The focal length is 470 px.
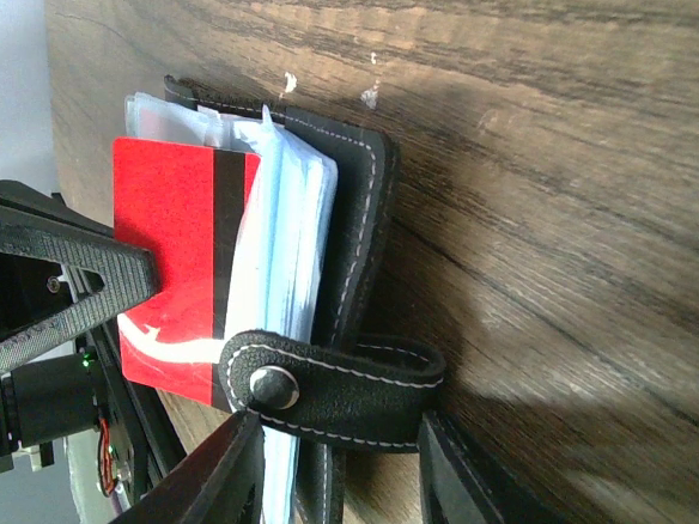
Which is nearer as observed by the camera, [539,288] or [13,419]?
[539,288]

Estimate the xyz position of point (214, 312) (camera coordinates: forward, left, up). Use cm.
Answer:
(14.7, 4.3, -1.6)

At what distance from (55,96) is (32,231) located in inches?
15.21

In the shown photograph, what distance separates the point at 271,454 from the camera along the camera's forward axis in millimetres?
108

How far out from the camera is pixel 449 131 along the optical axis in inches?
3.42

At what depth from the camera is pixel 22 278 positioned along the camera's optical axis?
0.165 meters

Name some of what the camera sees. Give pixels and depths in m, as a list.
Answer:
- matt black stitched-leather card holder (359,211): 0.086 m
- smooth red card (170,223): 0.143 m

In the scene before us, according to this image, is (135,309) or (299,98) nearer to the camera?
(299,98)

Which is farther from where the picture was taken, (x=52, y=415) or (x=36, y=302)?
(x=52, y=415)

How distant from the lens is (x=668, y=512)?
0.065m

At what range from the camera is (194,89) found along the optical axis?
0.176 metres

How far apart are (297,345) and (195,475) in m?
0.030

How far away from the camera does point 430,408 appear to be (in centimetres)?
8.9

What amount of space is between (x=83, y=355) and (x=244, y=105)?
0.312 metres

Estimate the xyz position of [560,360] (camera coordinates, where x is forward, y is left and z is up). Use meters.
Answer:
(0.075, -0.034, -0.016)

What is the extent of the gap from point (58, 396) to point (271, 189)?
331 mm

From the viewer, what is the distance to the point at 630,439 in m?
0.068

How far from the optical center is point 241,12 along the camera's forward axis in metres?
0.142
